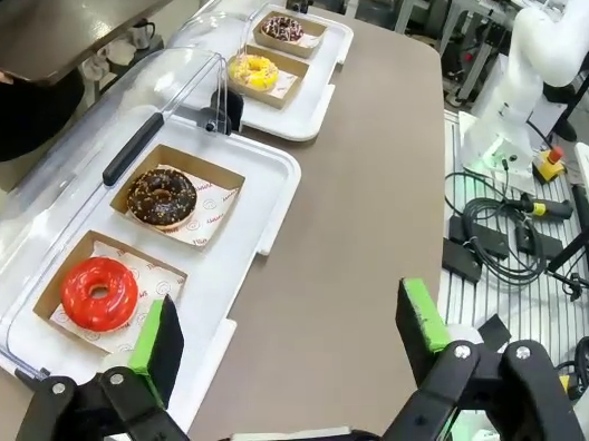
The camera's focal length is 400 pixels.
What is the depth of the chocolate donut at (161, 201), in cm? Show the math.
Physical size ≈ 8.8 cm
Opposite edges: (133, 183), (192, 212)
Size in pixels = √((192 − 133)² + (212 − 183)²) = 66 px
Distance from the camera = focal length × physical size / size in pixels = 400 × 8.8 / 66 = 53.3 cm
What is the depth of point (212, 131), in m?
0.61
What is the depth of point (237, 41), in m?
0.55
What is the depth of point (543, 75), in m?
0.68
